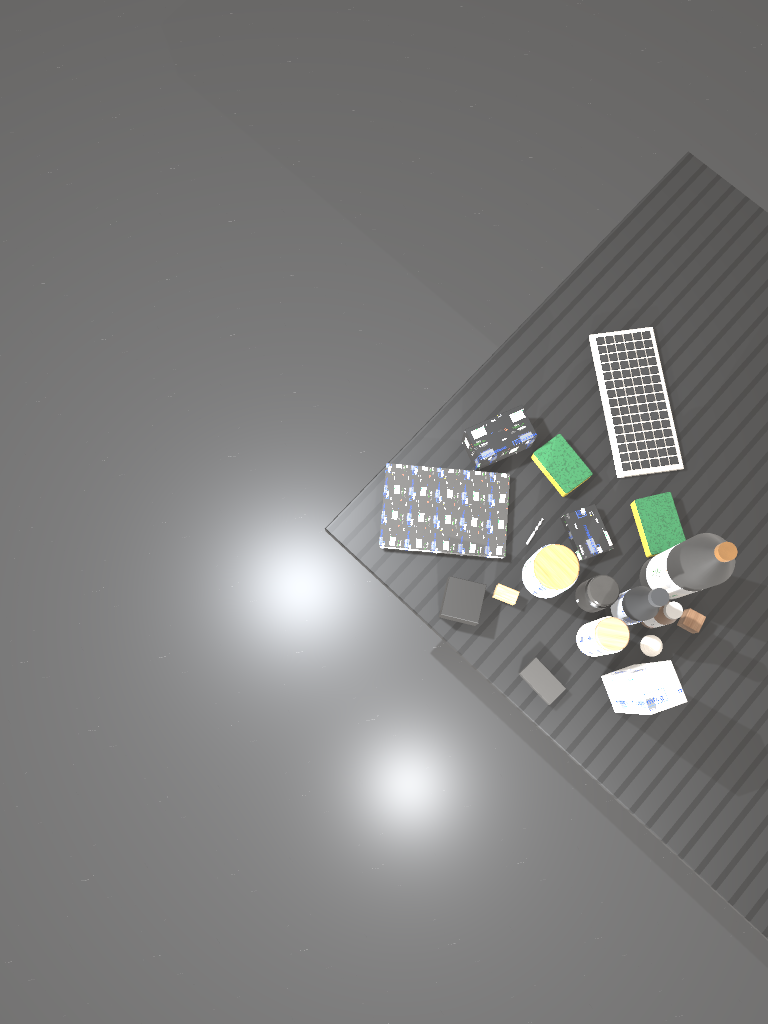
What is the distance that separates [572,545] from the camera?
162.2cm

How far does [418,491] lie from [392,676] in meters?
0.983

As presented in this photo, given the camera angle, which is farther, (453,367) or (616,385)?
(453,367)

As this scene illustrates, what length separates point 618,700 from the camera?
1511 mm

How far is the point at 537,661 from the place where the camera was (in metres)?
1.559

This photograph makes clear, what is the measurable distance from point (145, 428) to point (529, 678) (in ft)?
5.162

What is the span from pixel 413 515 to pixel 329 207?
5.131 ft

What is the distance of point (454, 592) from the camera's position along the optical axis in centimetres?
154.8

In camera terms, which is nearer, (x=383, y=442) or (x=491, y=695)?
(x=491, y=695)

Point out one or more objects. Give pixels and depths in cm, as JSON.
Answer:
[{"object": "sponge", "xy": [561, 465], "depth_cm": 162.7}]

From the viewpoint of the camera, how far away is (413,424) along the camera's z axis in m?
2.623

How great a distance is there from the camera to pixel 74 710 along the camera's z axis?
2434 mm

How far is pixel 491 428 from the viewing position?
1.598 m

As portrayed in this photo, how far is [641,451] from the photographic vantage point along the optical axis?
165.1cm

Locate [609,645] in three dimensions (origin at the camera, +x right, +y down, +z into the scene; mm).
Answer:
(387, 229, 1444)

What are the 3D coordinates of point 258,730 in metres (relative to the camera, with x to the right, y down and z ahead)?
(-0.362, 0.630, 2.424)

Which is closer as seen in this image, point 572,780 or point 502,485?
point 502,485

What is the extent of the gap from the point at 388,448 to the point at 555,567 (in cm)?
118.5
